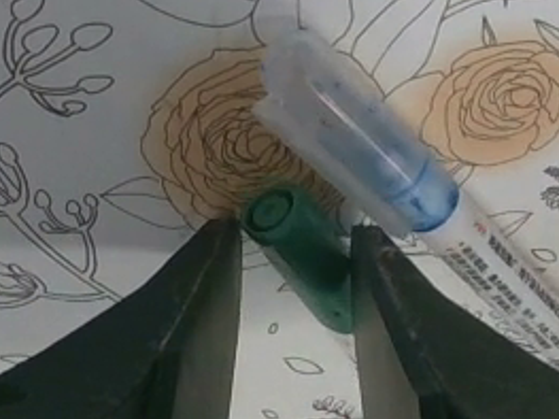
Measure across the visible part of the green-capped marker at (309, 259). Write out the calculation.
Physical size ≈ 1.2 cm
Opposite edges: (285, 279), (339, 235)
Size in the image = √((339 - 285)² + (279 - 235)²) = 70 px
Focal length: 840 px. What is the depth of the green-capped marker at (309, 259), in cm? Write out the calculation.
Distance = focal length · physical size / size in the image = 840 · 1.2 / 70 = 14.4 cm
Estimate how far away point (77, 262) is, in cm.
14.9
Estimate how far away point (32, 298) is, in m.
0.15
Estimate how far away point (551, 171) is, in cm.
15.3
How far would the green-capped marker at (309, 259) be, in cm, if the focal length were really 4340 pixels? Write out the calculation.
Distance = focal length · physical size / size in the image = 4340 · 1.2 / 70 = 74.4 cm
